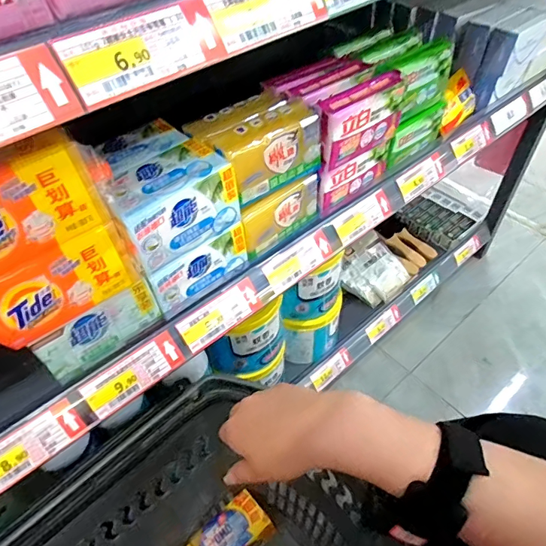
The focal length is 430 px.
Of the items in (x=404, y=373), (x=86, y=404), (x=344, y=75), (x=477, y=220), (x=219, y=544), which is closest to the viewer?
(x=86, y=404)

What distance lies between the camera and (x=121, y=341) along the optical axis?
0.396 m

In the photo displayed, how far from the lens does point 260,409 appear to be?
315 millimetres

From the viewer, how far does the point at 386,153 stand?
1.725 feet

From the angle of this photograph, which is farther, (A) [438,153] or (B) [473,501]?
(A) [438,153]

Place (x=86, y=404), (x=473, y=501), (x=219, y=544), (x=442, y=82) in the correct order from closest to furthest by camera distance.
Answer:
(x=473, y=501), (x=86, y=404), (x=442, y=82), (x=219, y=544)

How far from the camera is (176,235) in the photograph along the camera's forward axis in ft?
1.197

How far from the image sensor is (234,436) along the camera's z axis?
32.4cm

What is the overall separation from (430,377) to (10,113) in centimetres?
86.5

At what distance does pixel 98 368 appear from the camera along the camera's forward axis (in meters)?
0.395

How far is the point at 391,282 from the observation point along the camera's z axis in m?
0.875

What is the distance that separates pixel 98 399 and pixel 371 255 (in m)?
0.639

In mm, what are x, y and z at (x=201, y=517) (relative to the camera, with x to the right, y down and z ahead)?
(-107, 362, 634)

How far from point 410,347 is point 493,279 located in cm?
33.9

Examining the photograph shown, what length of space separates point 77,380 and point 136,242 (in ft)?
0.475

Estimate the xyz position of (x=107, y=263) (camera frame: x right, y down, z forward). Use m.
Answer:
(-0.131, -0.007, 0.339)

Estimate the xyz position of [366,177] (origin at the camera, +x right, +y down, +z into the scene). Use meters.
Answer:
(0.116, -0.119, 0.530)

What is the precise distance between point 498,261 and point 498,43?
2.142ft

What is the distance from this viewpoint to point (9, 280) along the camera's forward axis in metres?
0.298

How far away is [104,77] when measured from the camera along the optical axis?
233 millimetres

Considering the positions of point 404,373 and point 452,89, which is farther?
point 404,373

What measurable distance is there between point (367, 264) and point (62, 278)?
0.662 meters

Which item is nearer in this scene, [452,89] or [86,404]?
[86,404]
